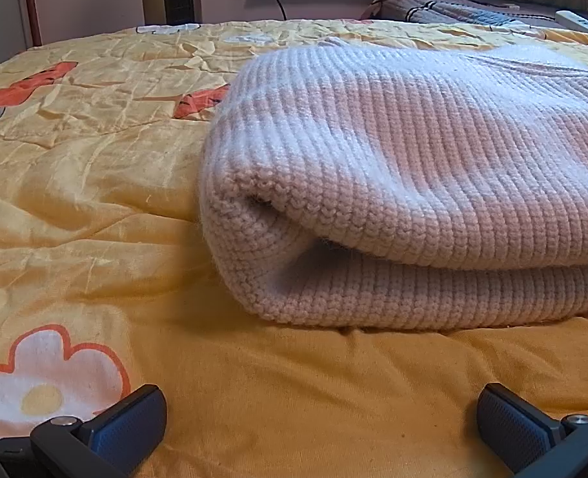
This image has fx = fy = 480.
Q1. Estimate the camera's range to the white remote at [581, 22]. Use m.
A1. 1.020 meters

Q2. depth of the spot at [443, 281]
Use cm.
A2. 15.5 centimeters

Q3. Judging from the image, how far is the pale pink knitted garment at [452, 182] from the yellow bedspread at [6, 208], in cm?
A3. 23.4 centimeters

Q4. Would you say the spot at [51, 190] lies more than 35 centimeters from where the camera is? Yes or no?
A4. no

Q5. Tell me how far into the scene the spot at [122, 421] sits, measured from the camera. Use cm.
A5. 10.9 centimeters

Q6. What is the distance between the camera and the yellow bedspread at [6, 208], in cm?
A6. 24.2 centimeters

